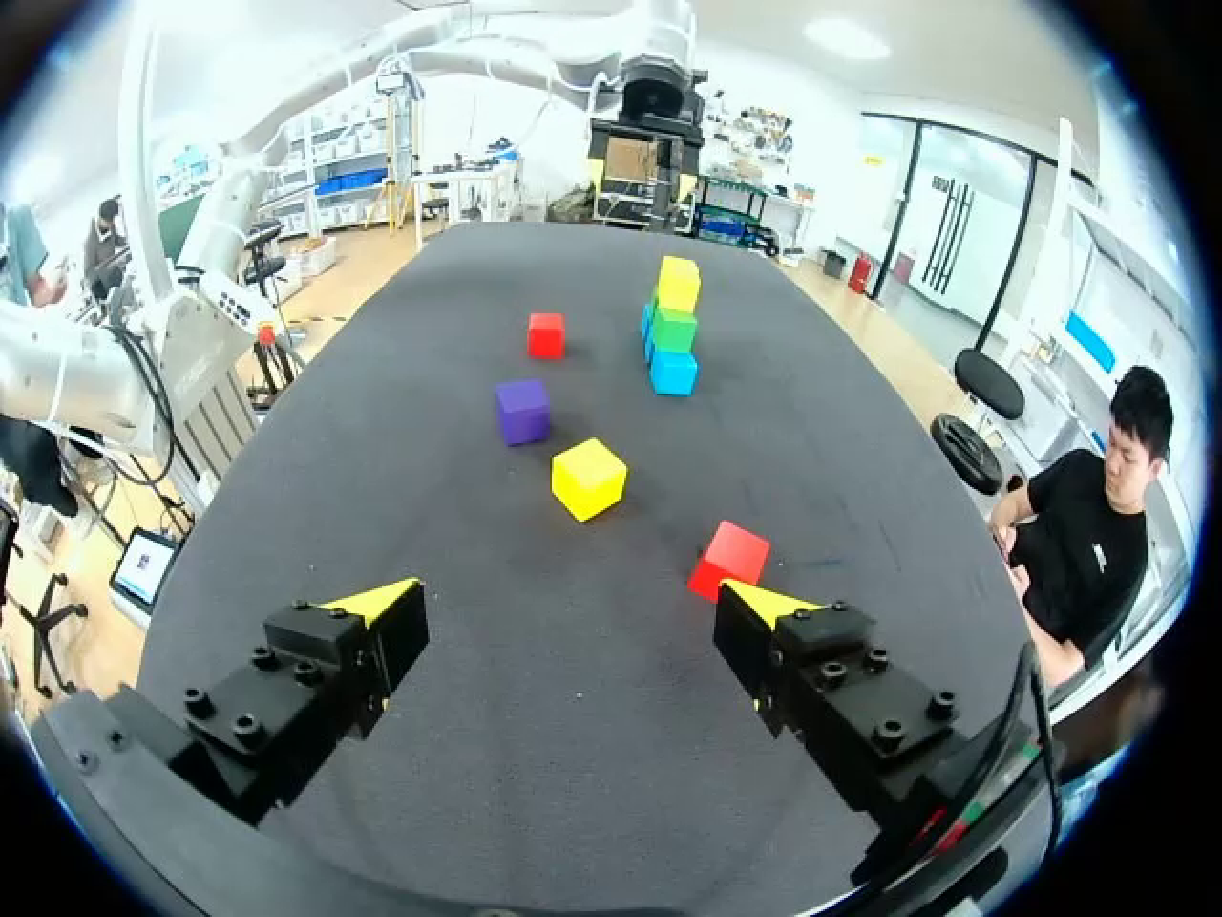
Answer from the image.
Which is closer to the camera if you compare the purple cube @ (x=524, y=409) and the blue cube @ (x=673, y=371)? the purple cube
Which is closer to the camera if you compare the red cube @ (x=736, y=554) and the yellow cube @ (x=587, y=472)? the red cube
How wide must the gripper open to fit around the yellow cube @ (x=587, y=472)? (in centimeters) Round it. 4 cm
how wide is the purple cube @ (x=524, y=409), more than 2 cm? yes
